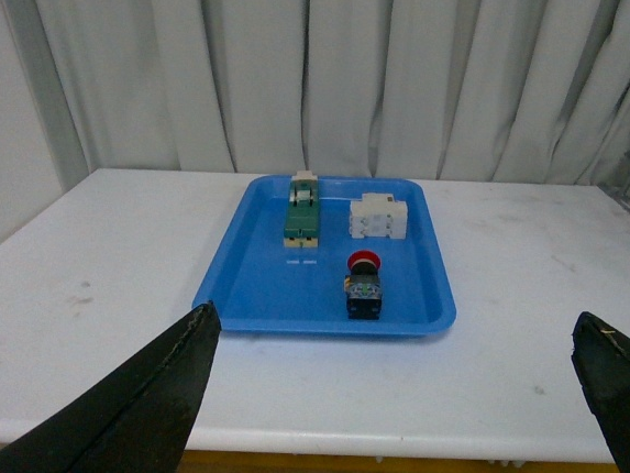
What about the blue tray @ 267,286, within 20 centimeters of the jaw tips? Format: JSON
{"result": false}
